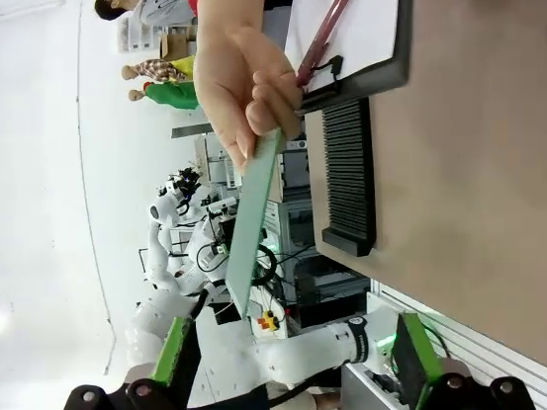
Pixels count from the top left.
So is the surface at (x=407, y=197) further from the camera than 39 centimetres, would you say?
Yes.
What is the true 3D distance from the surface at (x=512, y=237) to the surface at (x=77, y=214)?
Roughly 522.4 centimetres.
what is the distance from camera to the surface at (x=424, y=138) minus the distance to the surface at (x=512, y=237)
Roughly 15.5 centimetres.
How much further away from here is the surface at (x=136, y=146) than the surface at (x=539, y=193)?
Roughly 447.4 centimetres.
